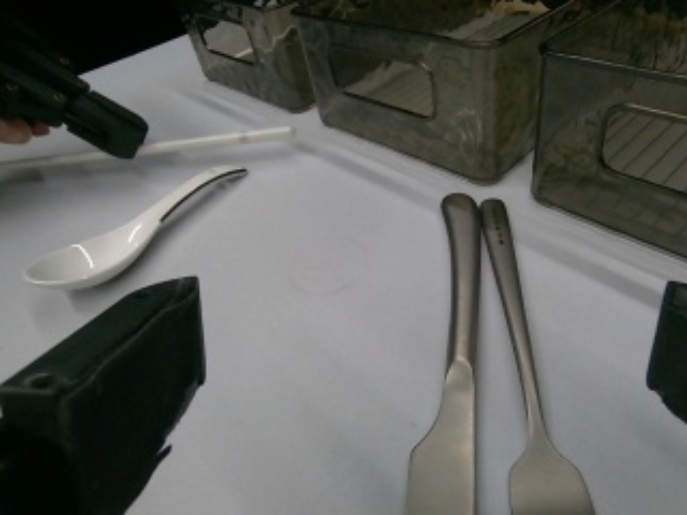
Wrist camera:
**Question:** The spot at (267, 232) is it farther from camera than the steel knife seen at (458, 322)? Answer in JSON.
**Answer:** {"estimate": true}

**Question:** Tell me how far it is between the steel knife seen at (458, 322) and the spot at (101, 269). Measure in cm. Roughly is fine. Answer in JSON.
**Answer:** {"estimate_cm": 18}

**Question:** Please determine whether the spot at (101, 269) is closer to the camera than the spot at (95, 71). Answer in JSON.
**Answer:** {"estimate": true}

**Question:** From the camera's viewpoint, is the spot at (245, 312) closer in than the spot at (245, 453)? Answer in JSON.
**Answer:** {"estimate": false}

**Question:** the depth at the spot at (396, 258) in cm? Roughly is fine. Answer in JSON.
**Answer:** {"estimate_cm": 22}

